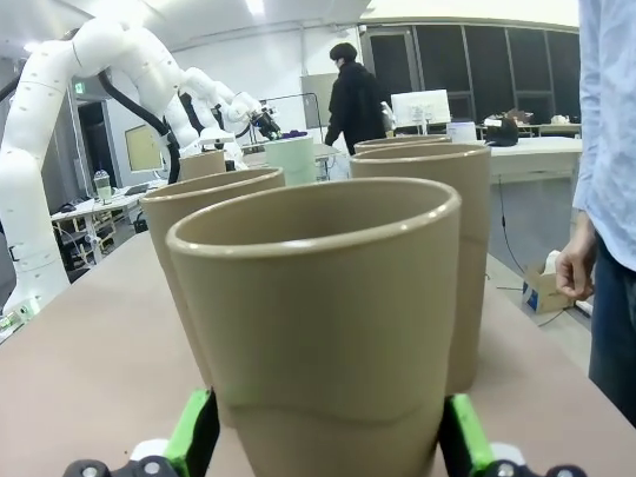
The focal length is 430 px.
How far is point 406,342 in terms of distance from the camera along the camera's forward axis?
0.098 m

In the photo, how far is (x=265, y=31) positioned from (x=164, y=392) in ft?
18.692

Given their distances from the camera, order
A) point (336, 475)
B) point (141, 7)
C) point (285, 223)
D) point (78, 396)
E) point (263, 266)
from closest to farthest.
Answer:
point (263, 266) < point (336, 475) < point (285, 223) < point (78, 396) < point (141, 7)

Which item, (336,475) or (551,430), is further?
(551,430)

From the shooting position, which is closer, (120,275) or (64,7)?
(120,275)

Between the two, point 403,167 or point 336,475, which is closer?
point 336,475

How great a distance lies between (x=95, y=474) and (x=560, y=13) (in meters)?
7.425

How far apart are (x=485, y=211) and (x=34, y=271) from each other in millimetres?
843

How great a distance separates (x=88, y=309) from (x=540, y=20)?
274.96 inches

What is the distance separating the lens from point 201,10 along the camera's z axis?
13.445ft

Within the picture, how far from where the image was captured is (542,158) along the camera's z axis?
63.39 inches

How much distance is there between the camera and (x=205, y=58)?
17.049 feet

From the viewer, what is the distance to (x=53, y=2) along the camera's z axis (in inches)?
106.69

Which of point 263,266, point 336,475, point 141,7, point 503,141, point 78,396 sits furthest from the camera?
point 141,7

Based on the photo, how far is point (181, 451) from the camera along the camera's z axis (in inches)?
3.53

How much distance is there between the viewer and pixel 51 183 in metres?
4.077

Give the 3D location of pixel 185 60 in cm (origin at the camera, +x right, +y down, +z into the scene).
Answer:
(-175.4, -242.0, 517.4)

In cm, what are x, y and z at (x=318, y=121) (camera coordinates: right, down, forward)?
(1.5, -154.0, 544.6)

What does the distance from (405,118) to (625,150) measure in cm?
476.0

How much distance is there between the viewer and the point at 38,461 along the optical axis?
22.6 centimetres

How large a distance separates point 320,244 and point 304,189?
0.273 ft

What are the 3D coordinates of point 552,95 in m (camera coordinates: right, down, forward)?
(3.603, -2.221, 5.557)

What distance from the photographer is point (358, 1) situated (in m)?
4.605
